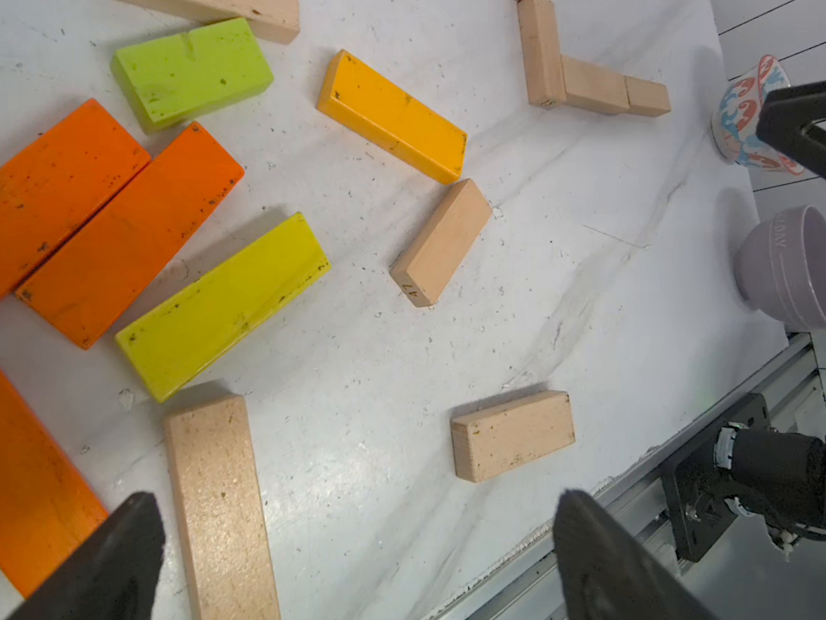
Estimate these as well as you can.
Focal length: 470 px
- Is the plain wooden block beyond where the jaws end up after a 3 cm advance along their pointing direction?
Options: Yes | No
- Yes
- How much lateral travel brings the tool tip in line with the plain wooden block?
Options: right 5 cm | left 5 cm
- left 5 cm
